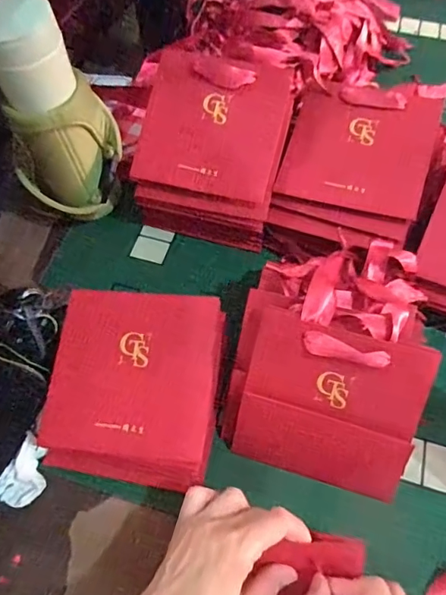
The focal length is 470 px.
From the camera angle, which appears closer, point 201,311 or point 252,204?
point 201,311

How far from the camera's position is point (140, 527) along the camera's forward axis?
39.2cm

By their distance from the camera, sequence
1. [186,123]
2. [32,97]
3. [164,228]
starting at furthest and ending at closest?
[164,228], [186,123], [32,97]

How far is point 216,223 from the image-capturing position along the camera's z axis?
0.508 m

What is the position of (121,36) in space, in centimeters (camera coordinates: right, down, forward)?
(-12.8, -33.0, 58.9)

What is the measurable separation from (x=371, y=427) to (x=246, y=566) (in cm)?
14.9

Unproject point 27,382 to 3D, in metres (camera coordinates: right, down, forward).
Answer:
(-0.173, 0.076, 0.413)

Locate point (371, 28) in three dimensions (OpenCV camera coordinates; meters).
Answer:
(0.199, -0.361, 0.626)

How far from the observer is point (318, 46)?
59.9 centimetres

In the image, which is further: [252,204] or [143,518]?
[252,204]

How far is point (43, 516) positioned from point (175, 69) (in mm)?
439

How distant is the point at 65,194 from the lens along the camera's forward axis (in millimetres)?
492

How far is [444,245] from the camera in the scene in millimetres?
434

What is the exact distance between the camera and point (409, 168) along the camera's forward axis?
0.459 m

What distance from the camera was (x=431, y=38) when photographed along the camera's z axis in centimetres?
72.5

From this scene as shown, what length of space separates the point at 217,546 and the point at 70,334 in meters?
0.216

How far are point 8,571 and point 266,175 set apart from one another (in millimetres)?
418

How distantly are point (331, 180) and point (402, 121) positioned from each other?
93 mm

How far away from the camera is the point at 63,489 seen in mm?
404

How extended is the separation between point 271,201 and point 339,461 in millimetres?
254

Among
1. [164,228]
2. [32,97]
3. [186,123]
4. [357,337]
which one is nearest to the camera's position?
[357,337]

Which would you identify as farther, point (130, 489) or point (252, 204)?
point (252, 204)

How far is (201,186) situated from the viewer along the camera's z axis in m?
0.475
